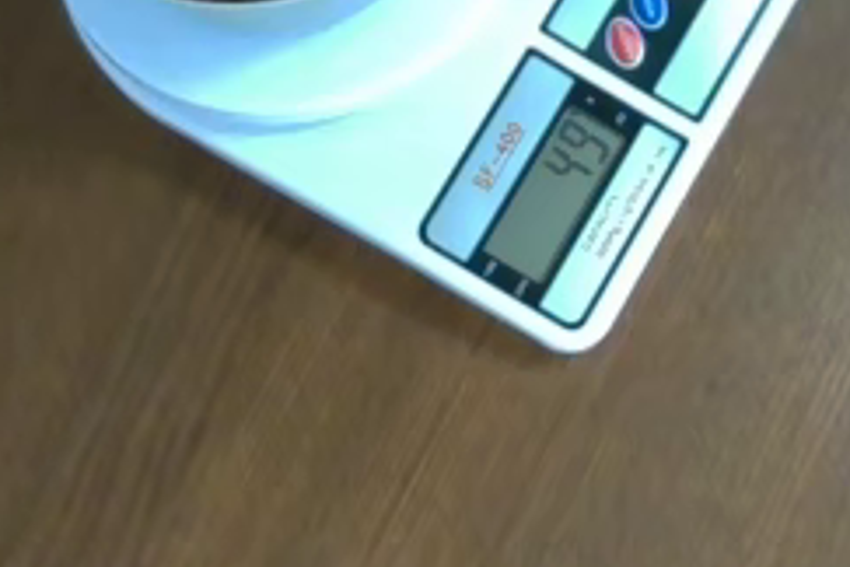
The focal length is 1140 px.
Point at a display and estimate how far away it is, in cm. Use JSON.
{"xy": [578, 155], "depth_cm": 33.9}
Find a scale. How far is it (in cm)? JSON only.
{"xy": [491, 120], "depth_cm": 33.9}
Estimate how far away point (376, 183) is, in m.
0.34
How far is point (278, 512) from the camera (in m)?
0.34
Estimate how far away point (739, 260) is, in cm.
34.9
